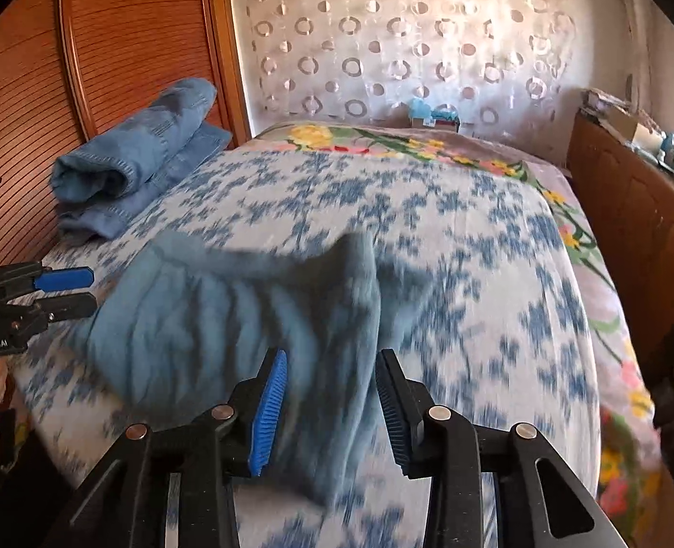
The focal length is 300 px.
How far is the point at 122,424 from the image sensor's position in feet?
0.48

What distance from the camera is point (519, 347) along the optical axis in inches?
6.99

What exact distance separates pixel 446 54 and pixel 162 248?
6.784 feet

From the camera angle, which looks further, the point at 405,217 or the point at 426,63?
the point at 426,63

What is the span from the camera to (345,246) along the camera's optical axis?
7.87 inches

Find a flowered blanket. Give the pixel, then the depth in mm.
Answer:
(405, 147), 1146 mm

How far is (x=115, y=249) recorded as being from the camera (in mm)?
296

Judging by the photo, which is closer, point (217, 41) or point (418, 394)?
point (418, 394)

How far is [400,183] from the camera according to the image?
34.3 cm

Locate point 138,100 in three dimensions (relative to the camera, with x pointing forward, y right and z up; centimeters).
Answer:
(73.8, -68.8, 61.9)

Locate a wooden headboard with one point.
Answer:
(93, 74)

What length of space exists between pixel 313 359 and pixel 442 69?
82.51 inches

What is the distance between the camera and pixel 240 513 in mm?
115

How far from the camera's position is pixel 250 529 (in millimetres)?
109

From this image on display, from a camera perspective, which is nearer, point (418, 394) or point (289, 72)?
point (418, 394)

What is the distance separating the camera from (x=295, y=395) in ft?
0.48

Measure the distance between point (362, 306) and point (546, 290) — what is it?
6.81 inches

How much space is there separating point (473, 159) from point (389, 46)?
1146mm

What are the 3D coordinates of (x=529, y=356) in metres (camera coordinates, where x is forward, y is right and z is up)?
(0.171, 0.135, -0.056)
